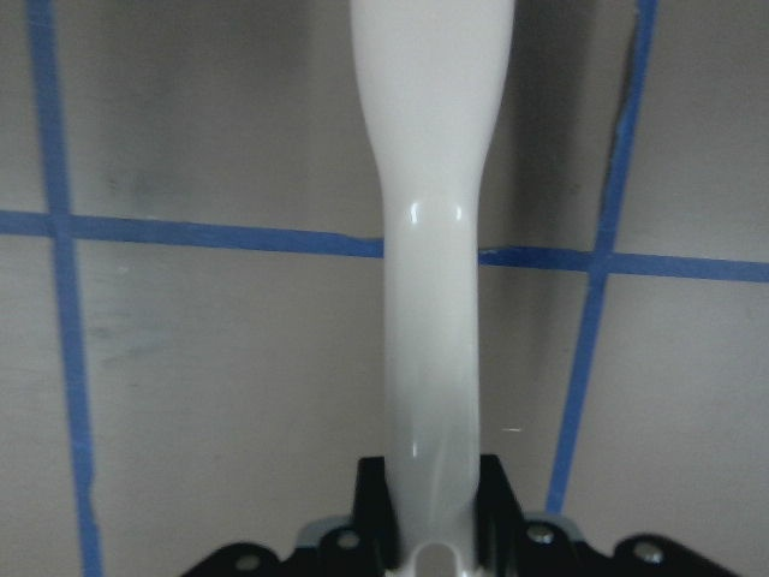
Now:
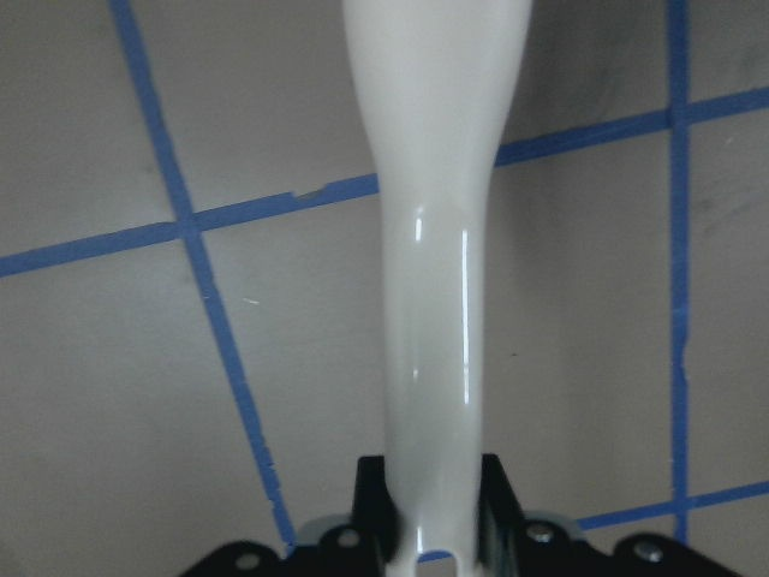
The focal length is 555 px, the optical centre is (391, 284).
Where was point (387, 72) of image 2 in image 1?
moved
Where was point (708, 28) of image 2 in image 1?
[95, 149]
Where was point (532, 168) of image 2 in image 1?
out of view
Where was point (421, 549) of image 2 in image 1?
moved
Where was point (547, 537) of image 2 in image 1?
on the gripper
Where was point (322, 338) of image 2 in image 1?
out of view
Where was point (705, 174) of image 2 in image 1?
[99, 311]
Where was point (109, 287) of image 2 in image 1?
out of view
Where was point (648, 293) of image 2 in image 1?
[34, 428]
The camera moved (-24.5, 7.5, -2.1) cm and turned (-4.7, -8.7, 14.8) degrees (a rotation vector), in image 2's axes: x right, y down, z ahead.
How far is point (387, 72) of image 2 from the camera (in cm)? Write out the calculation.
Same point in image 1: it moved, so can't triangulate
Estimated depth ≈ 11.0 cm
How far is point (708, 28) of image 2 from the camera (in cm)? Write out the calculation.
Same point in image 1: (95, 149)
Lens distortion: small
Without the rotation = (95, 149) rotated by (4.7, 8.7, -14.8) degrees = (163, 178)
Shift in x = 163 - 708 = -545 px
Pixels from centre = 163 - 391 = -228 px
Depth = (focal length · move right - pixels from centre · move ahead) / shift = (555 · (-24.5) - (-228) · (-2.1)) / (-545) = (-13597.5 - 478.8) / (-545) = -14076.3 / (-545) = 25.8 cm
